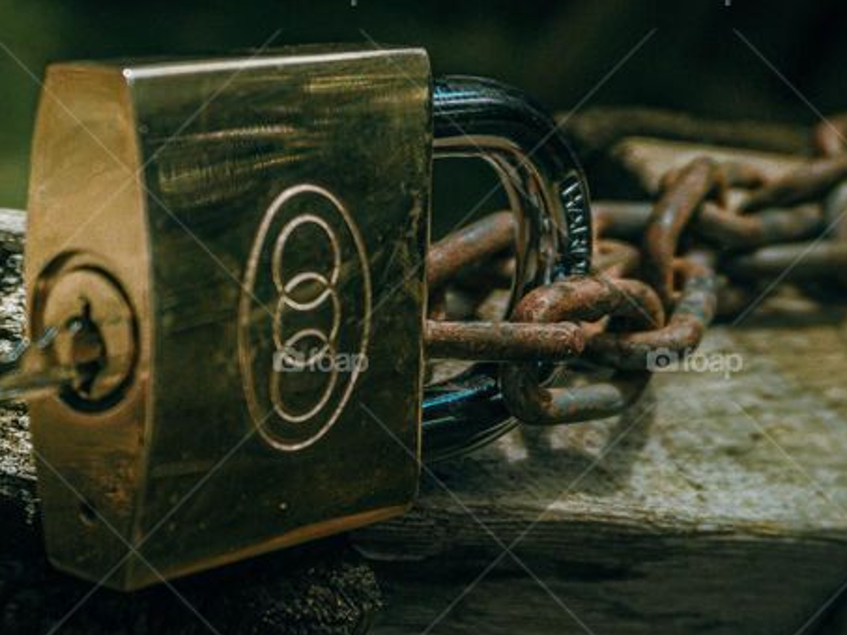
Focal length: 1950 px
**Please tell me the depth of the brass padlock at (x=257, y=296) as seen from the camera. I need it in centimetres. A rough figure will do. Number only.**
19

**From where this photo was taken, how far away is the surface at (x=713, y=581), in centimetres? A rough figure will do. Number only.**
25

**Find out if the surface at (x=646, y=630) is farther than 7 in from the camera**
yes

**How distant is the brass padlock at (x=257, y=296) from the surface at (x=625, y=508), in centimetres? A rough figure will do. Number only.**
7

